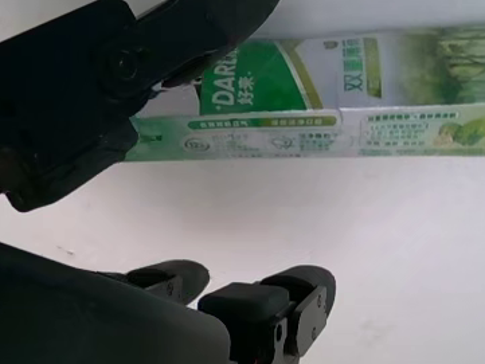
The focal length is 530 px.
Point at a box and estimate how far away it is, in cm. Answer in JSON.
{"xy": [461, 90], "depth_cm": 14.4}
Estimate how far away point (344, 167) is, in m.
0.226
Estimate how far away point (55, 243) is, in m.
0.324
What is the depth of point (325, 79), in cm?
15.9
